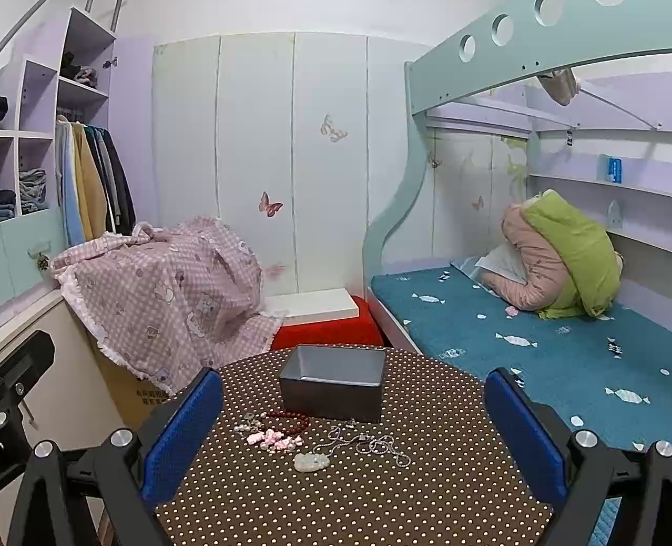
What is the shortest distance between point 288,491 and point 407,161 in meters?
1.673

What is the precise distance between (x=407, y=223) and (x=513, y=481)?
1606 mm

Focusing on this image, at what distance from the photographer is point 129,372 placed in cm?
98.6

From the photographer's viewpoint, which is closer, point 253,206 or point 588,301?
point 588,301

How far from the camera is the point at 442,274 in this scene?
1800mm

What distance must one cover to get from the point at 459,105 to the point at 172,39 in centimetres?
165.5

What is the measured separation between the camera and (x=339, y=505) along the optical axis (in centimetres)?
28.6

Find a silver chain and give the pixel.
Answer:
[369,445]

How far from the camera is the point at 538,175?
67.26 inches

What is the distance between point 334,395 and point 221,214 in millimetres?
1402

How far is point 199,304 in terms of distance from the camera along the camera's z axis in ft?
3.447

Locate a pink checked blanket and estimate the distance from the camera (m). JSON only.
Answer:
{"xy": [170, 300], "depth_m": 0.902}

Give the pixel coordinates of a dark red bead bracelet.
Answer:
(288,418)

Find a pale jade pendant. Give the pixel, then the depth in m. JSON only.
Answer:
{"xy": [312, 462], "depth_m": 0.345}

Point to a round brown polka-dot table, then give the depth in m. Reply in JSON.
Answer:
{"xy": [354, 516], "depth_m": 0.271}

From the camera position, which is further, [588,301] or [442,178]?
[442,178]

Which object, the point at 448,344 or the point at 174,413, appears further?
the point at 448,344

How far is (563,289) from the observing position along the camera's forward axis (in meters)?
1.140

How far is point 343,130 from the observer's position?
5.191ft

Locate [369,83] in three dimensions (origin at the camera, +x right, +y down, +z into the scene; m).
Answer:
(0.167, -1.018, 1.525)

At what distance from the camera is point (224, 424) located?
41.6cm

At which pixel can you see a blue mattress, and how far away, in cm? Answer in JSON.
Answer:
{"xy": [590, 358], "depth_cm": 87.4}

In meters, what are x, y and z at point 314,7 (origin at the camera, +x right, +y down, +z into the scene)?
(-0.140, -1.461, 1.339)
